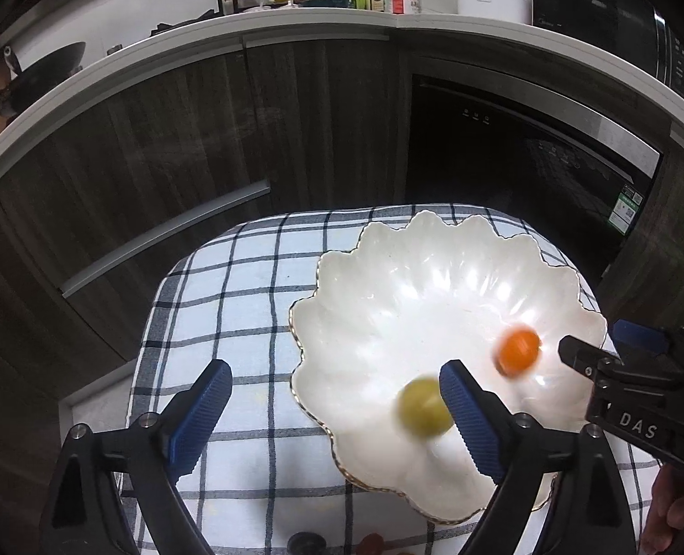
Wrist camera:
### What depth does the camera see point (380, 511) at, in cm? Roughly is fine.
16

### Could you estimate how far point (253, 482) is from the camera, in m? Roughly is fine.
0.17

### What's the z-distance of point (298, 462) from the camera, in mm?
184

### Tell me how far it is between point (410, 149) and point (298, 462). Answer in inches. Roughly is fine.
30

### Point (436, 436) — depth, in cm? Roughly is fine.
18

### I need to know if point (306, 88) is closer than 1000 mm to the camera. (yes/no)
Yes

